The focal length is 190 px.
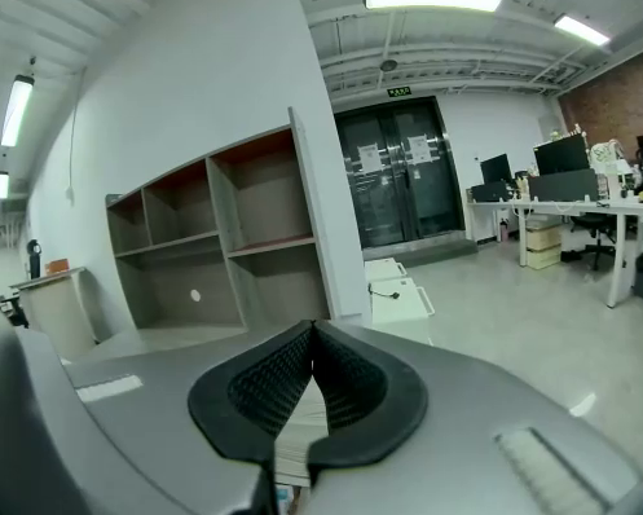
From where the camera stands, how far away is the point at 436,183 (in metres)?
2.834

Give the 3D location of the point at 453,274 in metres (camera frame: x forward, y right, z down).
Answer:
(2.252, 1.665, 0.263)

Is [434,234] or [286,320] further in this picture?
[434,234]

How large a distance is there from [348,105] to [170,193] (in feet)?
10.430

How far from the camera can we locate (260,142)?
0.435 meters

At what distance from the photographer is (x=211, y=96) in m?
0.499

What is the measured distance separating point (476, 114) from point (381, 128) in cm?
181.5

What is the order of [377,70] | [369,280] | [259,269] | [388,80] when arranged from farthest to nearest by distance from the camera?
[388,80], [377,70], [369,280], [259,269]

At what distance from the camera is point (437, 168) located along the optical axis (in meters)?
2.772

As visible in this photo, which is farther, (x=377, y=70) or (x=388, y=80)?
(x=388, y=80)

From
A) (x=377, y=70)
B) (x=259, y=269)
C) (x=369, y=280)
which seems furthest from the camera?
(x=377, y=70)

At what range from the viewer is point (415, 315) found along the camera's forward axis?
0.827m

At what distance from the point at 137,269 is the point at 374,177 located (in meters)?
3.147

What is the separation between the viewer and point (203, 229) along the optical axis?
2.040 feet

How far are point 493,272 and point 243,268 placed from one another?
105.83 inches

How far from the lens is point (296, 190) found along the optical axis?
0.546 meters

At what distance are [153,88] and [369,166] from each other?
9.762ft

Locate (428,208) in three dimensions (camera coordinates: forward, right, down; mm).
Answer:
(2953, 1788, -759)

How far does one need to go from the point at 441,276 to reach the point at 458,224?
131.2 cm

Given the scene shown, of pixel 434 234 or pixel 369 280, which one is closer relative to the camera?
pixel 369 280

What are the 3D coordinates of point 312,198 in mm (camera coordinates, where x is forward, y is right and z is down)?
(432, -20, -134)

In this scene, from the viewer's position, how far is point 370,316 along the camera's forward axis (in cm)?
61.2

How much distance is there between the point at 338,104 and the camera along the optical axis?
2.516m
